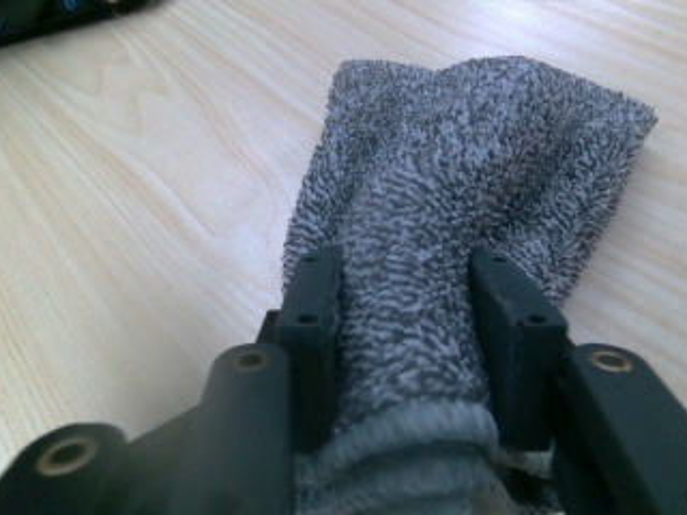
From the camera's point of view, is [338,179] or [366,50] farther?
[366,50]

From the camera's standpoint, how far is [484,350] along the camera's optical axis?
8.2 cm

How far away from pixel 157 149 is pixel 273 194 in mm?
60

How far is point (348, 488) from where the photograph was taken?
0.263 feet

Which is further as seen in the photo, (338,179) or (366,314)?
(338,179)

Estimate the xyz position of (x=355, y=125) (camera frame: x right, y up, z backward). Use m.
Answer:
(0.004, 0.041, -0.145)

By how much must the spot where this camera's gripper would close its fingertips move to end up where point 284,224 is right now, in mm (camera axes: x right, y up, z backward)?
(-33, 18, -53)

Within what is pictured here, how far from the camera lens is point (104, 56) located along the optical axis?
0.775ft

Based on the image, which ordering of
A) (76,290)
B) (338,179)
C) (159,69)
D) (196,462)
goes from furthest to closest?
(159,69) > (76,290) > (338,179) > (196,462)

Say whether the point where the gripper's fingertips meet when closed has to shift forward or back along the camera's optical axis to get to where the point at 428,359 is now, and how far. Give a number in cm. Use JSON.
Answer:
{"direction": "back", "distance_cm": 3.5}

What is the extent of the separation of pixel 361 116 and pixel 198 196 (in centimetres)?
7.2

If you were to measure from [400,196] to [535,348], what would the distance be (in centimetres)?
4.2

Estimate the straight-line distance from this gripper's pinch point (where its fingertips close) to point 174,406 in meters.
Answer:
0.08

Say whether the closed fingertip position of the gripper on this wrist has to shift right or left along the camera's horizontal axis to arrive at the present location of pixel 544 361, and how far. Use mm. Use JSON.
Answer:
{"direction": "right", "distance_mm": 18}

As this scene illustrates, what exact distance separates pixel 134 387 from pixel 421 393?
0.342ft

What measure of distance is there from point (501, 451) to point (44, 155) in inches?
8.48

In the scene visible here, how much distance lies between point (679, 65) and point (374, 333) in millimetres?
175

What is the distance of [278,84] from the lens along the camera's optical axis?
20.4cm

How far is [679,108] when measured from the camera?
16.2 cm

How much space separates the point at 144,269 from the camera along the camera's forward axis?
165mm

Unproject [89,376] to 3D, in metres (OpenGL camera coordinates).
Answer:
(-0.079, -0.037, -0.148)

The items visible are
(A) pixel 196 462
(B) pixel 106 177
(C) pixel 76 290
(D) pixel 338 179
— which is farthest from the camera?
(B) pixel 106 177

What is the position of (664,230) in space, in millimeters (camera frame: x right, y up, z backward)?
(99, 8, -140)

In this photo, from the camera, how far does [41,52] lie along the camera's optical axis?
0.25 meters

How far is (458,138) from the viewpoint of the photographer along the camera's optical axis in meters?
0.10

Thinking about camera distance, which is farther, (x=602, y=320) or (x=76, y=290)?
(x=76, y=290)

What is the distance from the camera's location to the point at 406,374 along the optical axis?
0.08m
